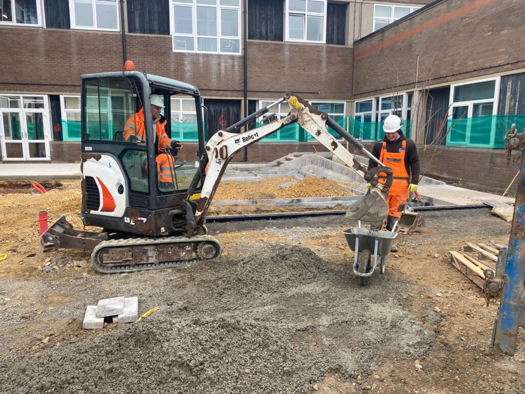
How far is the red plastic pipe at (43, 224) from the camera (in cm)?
584.4
